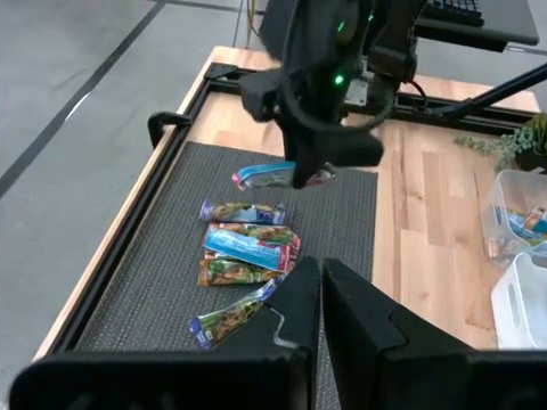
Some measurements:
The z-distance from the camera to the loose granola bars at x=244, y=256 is 51.2 centimeters.
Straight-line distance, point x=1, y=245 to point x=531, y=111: 184.7 centimeters.
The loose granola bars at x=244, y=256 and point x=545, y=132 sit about 55.4 centimeters from each other.
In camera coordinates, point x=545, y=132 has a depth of 61.4 centimeters.
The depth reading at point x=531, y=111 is 78.1 centimeters.
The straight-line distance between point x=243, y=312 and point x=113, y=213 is 131.4 centimeters.
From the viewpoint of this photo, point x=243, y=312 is 47.4 centimeters away.
